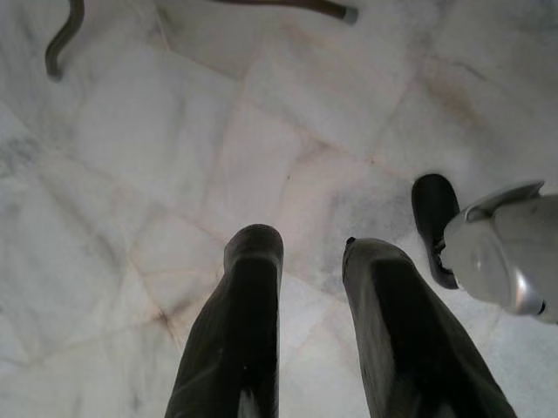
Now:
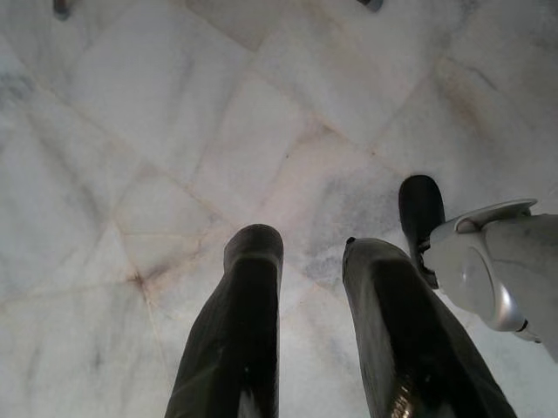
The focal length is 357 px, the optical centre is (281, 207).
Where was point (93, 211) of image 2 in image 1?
[111, 257]
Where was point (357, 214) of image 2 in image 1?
[366, 224]
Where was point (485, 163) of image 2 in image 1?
[487, 154]
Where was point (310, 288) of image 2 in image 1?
[331, 304]
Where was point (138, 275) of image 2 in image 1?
[162, 313]
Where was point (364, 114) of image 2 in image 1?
[358, 125]
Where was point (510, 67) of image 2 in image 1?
[496, 55]
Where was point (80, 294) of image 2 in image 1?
[110, 339]
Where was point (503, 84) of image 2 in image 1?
[492, 73]
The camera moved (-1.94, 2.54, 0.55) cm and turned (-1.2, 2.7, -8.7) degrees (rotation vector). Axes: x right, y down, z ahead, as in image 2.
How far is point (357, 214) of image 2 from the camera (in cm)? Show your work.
Match in image 1: (366, 224)
Lens distortion: small
Corrected for the turn = (366, 224) rotated by (1.2, -2.7, 8.7) degrees = (345, 228)
Disparity in y = 228 − 214 = 14 px
Pixels from centre = 228 − 207 = 21 px
Depth = (focal length × move down − pixels from centre × move ahead) / disparity = (357 × 2.54 − 21 × 0.55) / 14 = (906.78 − 11.55) / 14 = 895.23 / 14 = 63.9 cm
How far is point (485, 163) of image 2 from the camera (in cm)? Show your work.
Match in image 1: (487, 154)
Lens distortion: small
Corrected for the turn = (487, 154) rotated by (1.2, -2.7, 8.7) degrees = (472, 178)
Disparity in y = 178 − 163 = 15 px
Pixels from centre = 178 − 207 = -29 px
Depth = (focal length × move down − pixels from centre × move ahead) / disparity = (357 × 2.54 − (-29) × 0.55) / 15 = (906.78 − (-15.95)) / 15 = 922.73 / 15 = 61.5 cm
